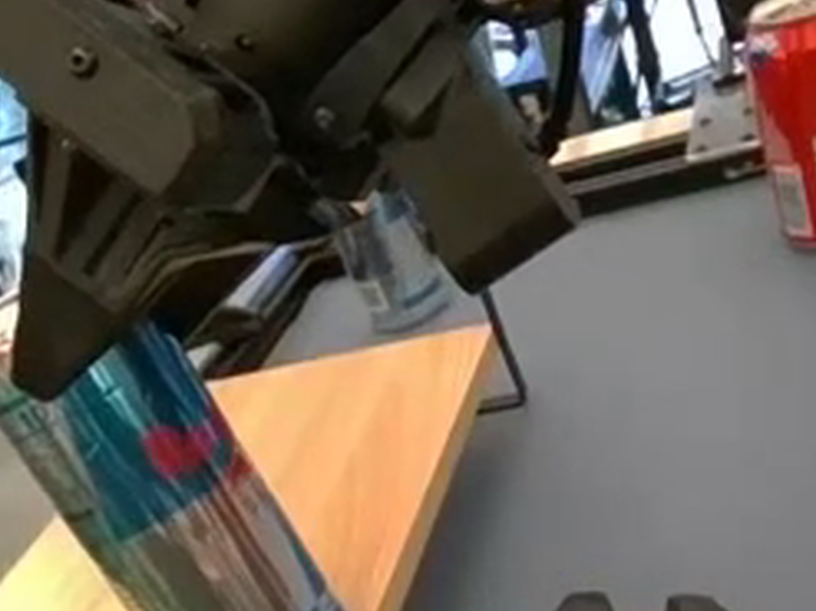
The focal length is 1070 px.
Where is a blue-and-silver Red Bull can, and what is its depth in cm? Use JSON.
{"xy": [143, 470], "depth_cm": 28.7}
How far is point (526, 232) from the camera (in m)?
0.269
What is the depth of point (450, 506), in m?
0.484
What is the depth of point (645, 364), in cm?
53.6
